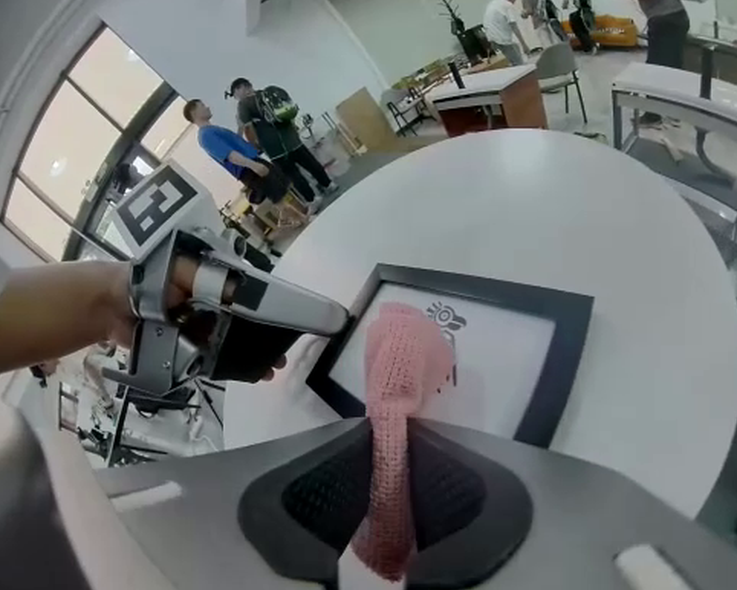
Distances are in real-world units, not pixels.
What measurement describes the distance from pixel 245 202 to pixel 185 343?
12.555 feet

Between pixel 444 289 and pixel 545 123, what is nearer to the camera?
pixel 444 289

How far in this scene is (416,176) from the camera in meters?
0.273

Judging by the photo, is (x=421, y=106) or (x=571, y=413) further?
(x=421, y=106)

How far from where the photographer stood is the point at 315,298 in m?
0.155

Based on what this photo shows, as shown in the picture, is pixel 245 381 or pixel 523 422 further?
pixel 245 381

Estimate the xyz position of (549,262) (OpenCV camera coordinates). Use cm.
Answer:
(11.0, -2.1, 11.6)

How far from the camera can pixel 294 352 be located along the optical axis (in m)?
0.217

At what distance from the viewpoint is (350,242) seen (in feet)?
0.897

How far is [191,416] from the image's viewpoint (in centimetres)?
220.3

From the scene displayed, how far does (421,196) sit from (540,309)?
0.185m

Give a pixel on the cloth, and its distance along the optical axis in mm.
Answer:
(399,361), 85 mm

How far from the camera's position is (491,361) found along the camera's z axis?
10.0cm

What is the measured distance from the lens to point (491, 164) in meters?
0.200

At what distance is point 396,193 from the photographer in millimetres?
276

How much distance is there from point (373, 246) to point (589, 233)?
186mm

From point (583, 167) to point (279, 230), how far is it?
3.353 meters

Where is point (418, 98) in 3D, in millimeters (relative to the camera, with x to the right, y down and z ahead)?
(715, -3101, 2967)
